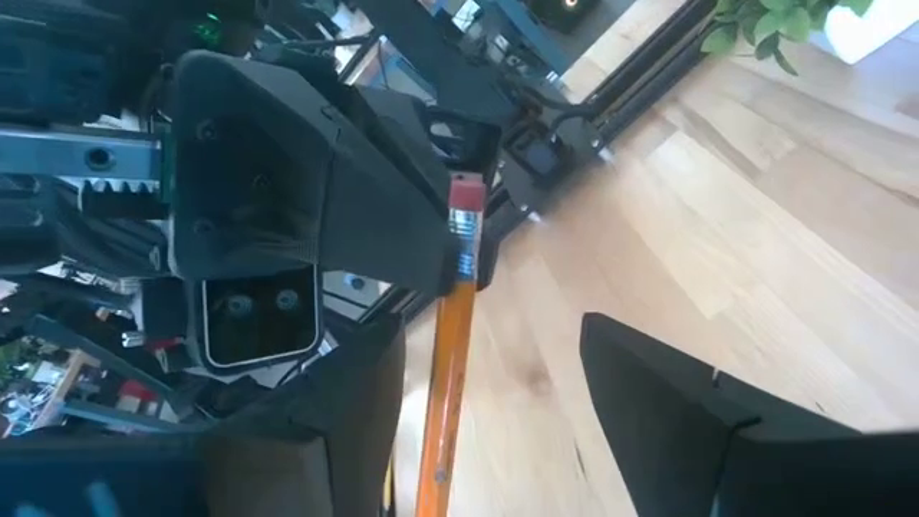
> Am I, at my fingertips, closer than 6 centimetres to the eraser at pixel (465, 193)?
yes
